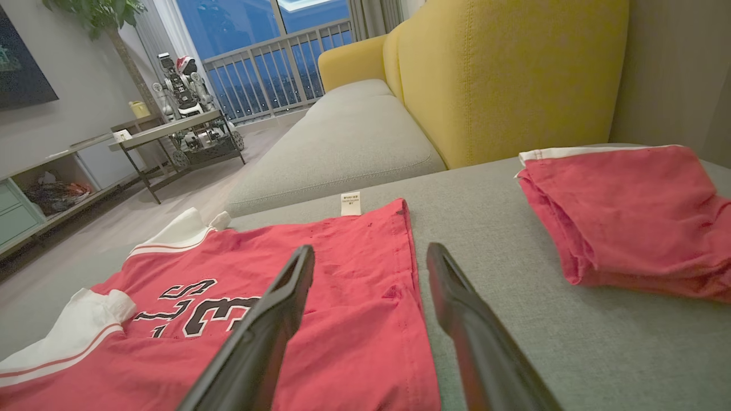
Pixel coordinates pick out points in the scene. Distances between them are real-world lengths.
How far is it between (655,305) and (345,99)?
1675mm

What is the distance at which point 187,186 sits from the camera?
2.22 meters

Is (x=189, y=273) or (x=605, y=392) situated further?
(x=189, y=273)

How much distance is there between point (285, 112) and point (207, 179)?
6.462 feet

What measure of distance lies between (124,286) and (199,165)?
2.37 meters

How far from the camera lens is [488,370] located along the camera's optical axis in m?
0.06

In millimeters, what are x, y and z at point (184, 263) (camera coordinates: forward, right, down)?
(354, -230, 44)

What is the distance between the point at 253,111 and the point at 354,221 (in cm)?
412.5

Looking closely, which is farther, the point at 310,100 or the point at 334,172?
the point at 310,100

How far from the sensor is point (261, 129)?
3765 mm

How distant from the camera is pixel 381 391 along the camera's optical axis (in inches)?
6.53

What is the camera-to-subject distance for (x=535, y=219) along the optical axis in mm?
279

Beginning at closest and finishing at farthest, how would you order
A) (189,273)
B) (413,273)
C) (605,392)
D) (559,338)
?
(605,392) < (559,338) < (413,273) < (189,273)

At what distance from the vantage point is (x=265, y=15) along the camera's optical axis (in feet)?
10.77

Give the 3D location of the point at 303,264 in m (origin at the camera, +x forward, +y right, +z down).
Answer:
(0.096, -0.021, 0.012)

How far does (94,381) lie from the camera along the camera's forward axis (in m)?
0.23

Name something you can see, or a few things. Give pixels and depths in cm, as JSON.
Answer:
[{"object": "garment", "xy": [342, 320], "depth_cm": 20.8}, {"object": "side table", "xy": [171, 131], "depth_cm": 183.9}]

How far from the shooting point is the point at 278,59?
3.51 metres
